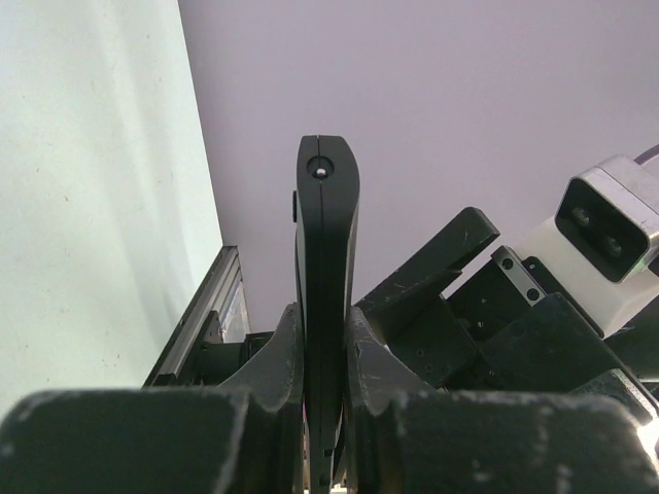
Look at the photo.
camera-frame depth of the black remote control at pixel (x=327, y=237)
roughly 0.083 m
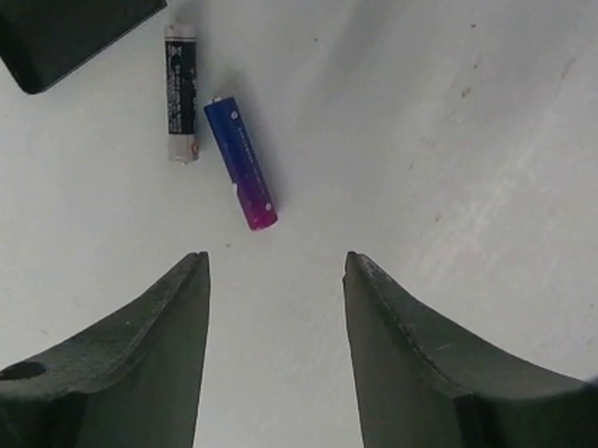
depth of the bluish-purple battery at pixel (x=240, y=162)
roughly 0.181 m
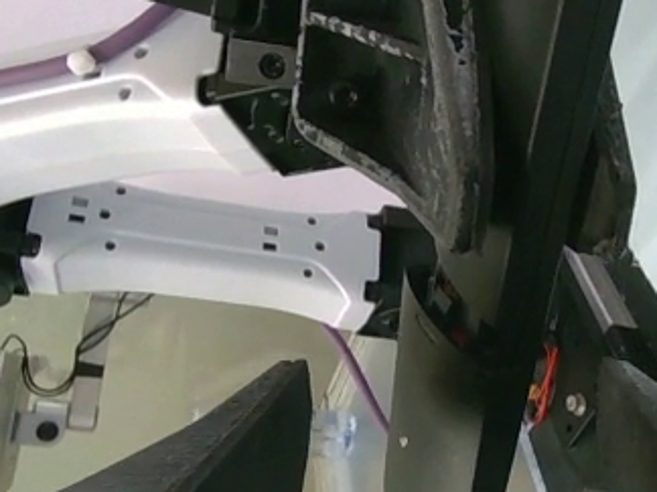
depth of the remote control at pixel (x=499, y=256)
roughly 0.116 m
